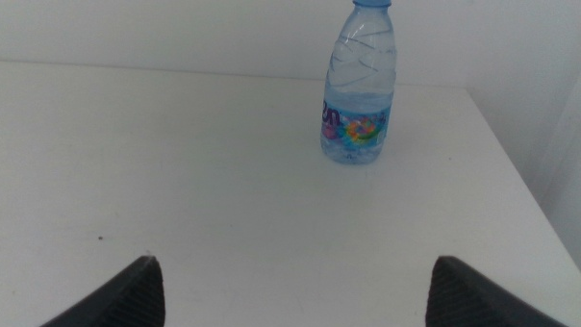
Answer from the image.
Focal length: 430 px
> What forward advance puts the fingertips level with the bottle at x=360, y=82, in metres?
approx. 0.294 metres
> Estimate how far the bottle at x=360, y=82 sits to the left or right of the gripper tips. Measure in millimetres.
right by 70 millimetres
